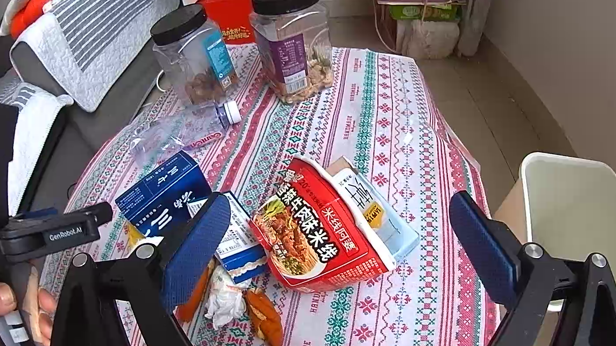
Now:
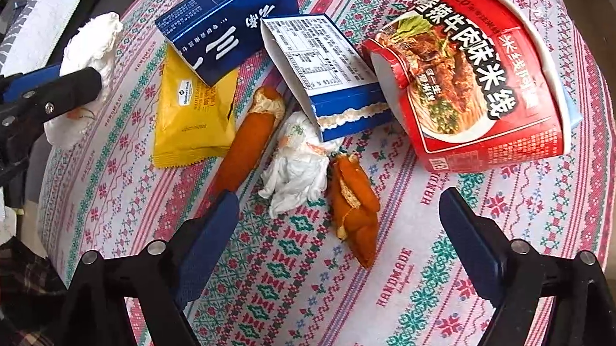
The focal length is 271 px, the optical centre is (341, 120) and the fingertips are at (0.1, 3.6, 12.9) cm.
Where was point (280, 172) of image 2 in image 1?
[214, 303]
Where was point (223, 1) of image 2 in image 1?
[157, 193]
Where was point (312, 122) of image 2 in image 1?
[227, 273]
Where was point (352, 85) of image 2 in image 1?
[248, 246]
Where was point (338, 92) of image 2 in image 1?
[239, 253]
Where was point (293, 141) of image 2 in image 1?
[217, 285]
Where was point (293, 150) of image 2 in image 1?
[218, 290]
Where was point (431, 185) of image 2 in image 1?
[315, 300]
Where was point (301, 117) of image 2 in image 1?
[221, 269]
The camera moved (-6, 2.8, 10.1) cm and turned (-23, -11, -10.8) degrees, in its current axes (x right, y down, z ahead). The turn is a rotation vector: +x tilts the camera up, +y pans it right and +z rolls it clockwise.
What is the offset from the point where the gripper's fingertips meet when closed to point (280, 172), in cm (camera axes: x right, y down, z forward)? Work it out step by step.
Match in image 1: (214, 303)
Lens distortion: too large to triangulate
Depth ≈ 14.5 cm
Right of the camera ≈ -3.4 cm
Down from the camera ≈ 2.9 cm
Offset = (right, down, depth) − fingertips = (-3.4, 2.9, 14.5) − (0.1, 3.6, 12.9) = (-3.5, -0.7, 1.6) cm
Would the fingertips close on that exact spot? no
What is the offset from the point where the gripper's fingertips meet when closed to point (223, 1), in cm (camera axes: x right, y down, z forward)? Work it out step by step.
Match in image 1: (157, 193)
Lens distortion: too large to triangulate
Depth ≈ 16.7 cm
Right of the camera ≈ -8.5 cm
Down from the camera ≈ -8.5 cm
Offset = (right, down, depth) − fingertips = (-8.5, -8.5, 16.7) − (0.1, 3.6, 12.9) = (-8.6, -12.1, 3.8) cm
Would the fingertips close on that exact spot? no
